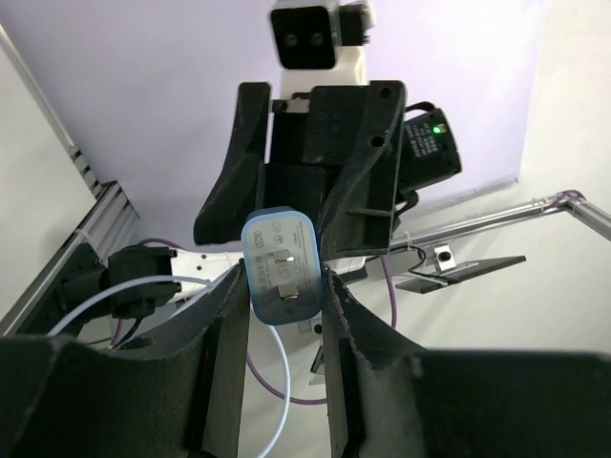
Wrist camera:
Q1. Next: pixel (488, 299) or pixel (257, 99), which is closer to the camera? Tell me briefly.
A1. Should be pixel (257, 99).

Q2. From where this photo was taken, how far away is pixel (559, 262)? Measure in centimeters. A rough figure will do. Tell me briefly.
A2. Estimated at 109cm.

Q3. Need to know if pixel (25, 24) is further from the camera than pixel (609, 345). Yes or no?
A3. no

